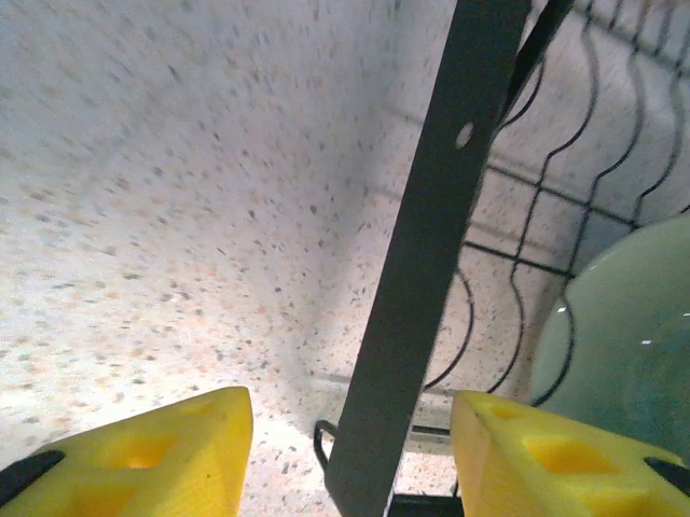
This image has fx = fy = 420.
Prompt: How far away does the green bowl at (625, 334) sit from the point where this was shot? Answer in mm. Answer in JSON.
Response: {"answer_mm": 209}

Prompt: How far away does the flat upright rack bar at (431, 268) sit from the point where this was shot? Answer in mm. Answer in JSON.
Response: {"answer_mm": 143}

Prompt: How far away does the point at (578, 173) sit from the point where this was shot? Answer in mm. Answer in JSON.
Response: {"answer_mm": 244}

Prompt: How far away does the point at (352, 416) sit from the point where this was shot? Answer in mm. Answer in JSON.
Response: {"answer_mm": 168}

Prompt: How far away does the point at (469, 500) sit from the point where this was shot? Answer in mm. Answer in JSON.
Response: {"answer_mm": 82}

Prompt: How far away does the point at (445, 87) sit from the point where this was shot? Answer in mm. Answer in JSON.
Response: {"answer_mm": 168}

